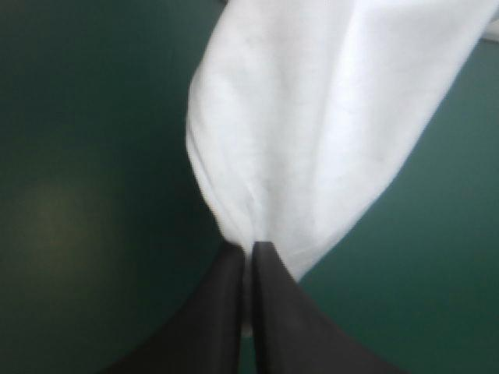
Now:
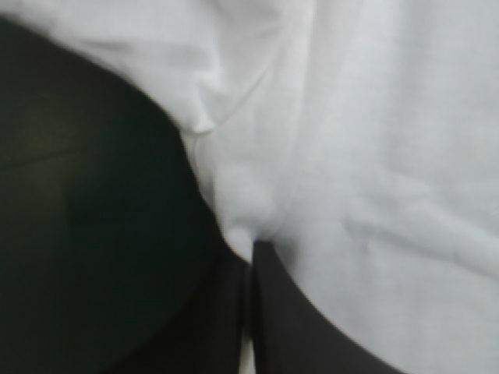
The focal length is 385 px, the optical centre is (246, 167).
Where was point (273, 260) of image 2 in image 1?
on the gripper
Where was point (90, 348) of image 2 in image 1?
[74, 272]
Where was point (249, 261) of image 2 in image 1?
on the gripper
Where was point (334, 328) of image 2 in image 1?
on the gripper
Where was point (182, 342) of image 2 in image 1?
on the gripper
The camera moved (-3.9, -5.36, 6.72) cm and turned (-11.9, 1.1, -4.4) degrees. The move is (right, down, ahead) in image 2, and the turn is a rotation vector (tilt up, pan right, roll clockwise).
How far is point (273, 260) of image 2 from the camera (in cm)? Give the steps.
In image 1: it moves with the camera, so can't triangulate
Estimated depth: about 10.1 cm
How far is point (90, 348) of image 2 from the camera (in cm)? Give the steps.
In image 1: (74, 272)
Lens distortion: small
Corrected for the turn = (74, 272) rotated by (11.9, -1.1, 4.4) degrees = (66, 177)
Disparity in y = 177 - 348 = -171 px
Pixels from centre = 177 - 167 = 10 px
Depth = (focal length * move down - pixels from centre * move ahead) / disparity = (385 * (-5.36) - 10 * 6.72) / (-171) = (-2063.6 - 67.2) / (-171) = -2130.8 / (-171) = 12.5 cm
